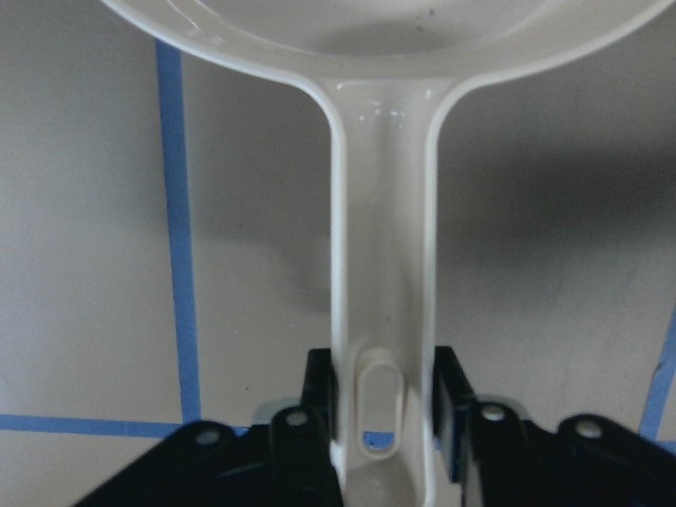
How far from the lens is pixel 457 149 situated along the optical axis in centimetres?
21.2

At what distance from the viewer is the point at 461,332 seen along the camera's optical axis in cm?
24.0

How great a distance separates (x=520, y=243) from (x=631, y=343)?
8.0 cm

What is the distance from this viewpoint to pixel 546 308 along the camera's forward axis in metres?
0.236

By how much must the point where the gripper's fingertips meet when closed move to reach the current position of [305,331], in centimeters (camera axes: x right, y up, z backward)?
(-3.1, 0.0, -8.1)

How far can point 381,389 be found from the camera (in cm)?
16.7

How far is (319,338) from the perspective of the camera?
9.52 inches

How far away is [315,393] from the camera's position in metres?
0.124

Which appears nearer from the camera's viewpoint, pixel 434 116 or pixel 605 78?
pixel 434 116

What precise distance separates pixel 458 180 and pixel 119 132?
147 mm

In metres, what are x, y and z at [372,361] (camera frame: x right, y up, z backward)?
(0.008, -0.034, -0.155)

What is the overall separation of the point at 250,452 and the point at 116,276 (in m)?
0.158

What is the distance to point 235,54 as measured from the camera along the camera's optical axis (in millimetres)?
162

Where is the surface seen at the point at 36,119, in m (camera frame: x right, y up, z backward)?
(-0.132, 0.056, -0.209)

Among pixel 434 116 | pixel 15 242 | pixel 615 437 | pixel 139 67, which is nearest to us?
pixel 615 437

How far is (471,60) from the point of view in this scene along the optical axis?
19.3cm

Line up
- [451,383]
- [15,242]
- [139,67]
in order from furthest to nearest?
[15,242] > [139,67] > [451,383]

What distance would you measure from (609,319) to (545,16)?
142 mm

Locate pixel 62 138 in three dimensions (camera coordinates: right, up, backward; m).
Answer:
(-0.122, 0.049, -0.211)

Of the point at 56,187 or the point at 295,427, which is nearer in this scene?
the point at 295,427

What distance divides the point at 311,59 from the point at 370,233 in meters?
0.077

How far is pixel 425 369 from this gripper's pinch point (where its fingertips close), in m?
0.017

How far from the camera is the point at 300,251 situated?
0.227 meters

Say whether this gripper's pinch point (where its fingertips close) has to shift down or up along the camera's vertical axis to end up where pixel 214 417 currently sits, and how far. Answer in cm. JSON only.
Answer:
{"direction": "down", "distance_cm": 4.8}

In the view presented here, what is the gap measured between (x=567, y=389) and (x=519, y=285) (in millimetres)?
65

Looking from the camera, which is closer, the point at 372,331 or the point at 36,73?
the point at 372,331

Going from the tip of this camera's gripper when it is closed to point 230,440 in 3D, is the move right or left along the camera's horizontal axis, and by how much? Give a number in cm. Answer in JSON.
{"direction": "left", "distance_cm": 3.6}
